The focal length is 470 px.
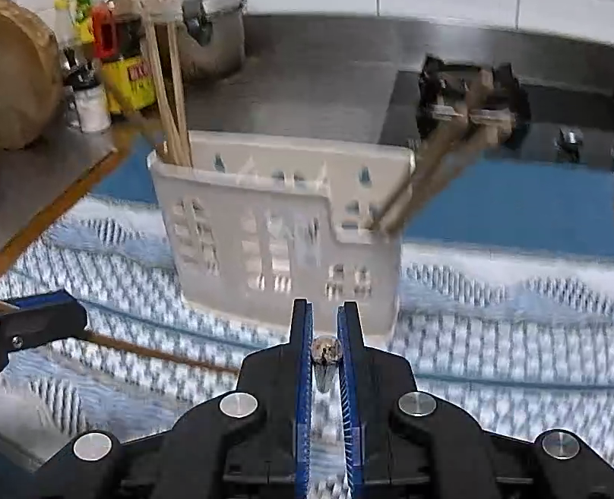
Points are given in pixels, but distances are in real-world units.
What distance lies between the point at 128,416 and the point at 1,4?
2.320 ft

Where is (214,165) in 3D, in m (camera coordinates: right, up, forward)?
(-0.077, 0.069, 0.379)

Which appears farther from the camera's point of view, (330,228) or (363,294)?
(363,294)

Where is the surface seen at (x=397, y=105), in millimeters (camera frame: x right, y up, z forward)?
(167, 266, 827)

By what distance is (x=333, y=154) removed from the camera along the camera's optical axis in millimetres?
347

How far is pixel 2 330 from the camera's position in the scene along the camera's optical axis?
16.3 cm

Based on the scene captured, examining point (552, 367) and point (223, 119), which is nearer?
point (552, 367)

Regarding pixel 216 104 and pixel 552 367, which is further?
pixel 216 104

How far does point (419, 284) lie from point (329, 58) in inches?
31.04

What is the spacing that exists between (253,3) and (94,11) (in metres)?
0.446

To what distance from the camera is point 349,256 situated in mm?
325

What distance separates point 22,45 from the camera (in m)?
0.611

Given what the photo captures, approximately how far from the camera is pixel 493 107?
0.747 m

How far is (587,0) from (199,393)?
107.7 centimetres

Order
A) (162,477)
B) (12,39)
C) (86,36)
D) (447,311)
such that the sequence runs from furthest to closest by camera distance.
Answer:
(86,36) > (12,39) > (447,311) > (162,477)

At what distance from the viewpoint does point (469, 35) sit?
923 mm

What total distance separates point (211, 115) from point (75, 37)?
36.2 centimetres

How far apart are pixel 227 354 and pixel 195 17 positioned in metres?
0.663

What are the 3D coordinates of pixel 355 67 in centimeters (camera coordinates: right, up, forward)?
(11.1, 41.7, 101.5)

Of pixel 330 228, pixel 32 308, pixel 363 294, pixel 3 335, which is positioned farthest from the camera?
pixel 363 294

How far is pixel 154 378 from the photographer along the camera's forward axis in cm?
35.6

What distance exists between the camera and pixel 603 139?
70.7 cm

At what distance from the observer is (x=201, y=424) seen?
0.077 metres
